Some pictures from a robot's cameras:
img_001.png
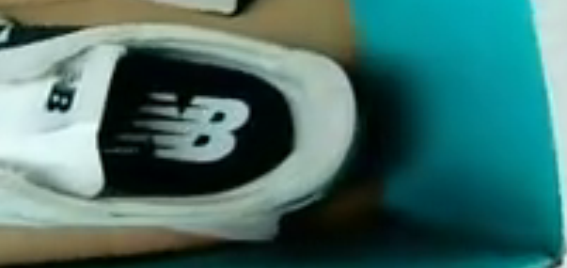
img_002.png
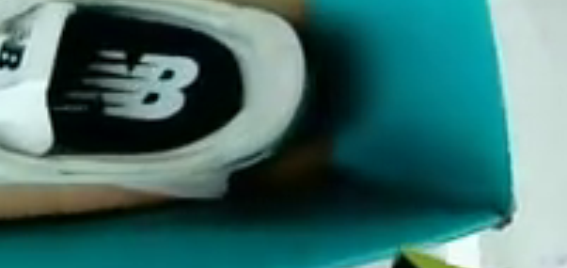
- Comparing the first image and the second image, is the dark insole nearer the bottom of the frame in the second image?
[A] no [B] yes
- A
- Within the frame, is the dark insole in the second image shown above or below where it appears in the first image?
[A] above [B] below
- A
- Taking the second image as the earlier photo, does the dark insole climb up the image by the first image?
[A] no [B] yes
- A
